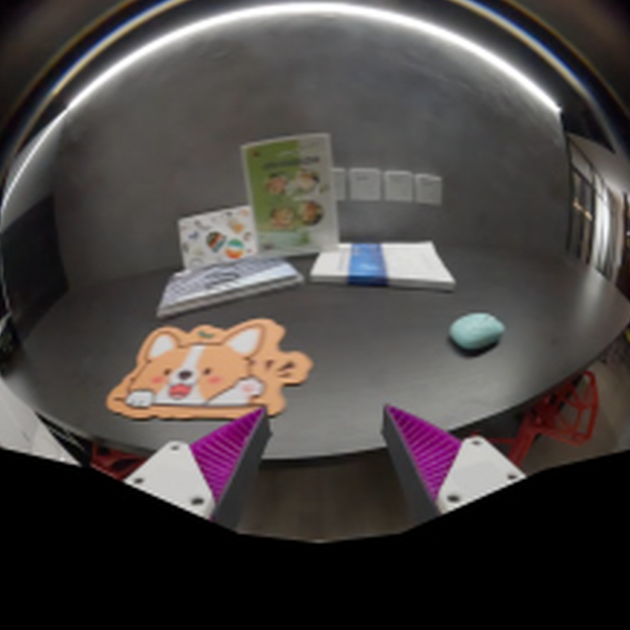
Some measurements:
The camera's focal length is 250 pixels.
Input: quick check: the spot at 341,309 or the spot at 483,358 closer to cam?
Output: The spot at 483,358
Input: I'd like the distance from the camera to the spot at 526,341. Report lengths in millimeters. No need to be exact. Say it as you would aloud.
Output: Three hundred ten millimetres
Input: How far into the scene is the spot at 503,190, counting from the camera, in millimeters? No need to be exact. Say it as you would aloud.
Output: Six hundred fifty-one millimetres
